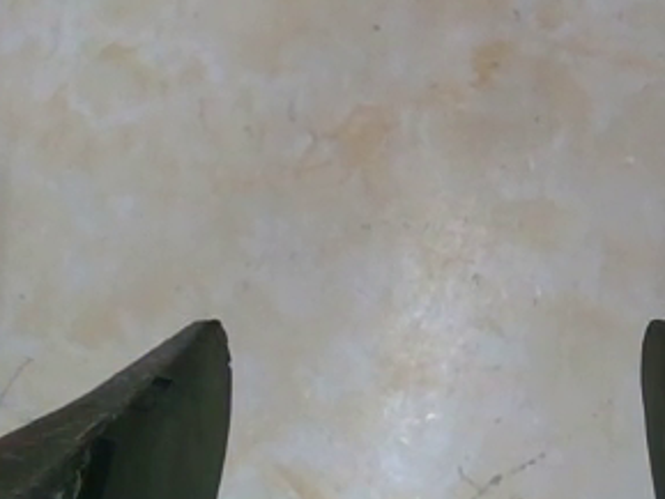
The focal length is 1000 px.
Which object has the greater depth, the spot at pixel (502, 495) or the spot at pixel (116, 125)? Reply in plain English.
Of the spot at pixel (502, 495) and the spot at pixel (116, 125), the one farther from the camera is the spot at pixel (116, 125).
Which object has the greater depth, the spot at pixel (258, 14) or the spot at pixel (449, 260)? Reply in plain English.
Of the spot at pixel (258, 14) and the spot at pixel (449, 260), the one farther from the camera is the spot at pixel (258, 14).
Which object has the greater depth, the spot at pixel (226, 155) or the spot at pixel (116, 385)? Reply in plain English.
Of the spot at pixel (226, 155) and the spot at pixel (116, 385), the one farther from the camera is the spot at pixel (226, 155).
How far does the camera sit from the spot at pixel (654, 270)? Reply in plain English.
The distance between the lens and the spot at pixel (654, 270) is 0.251 metres.
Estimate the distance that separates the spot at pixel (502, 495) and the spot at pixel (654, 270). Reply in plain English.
The straight-line distance between the spot at pixel (502, 495) and the spot at pixel (654, 270) is 0.077 metres.
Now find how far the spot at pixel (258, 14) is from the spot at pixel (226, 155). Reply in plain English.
The Euclidean distance from the spot at pixel (226, 155) to the spot at pixel (258, 14) measures 0.048 metres.
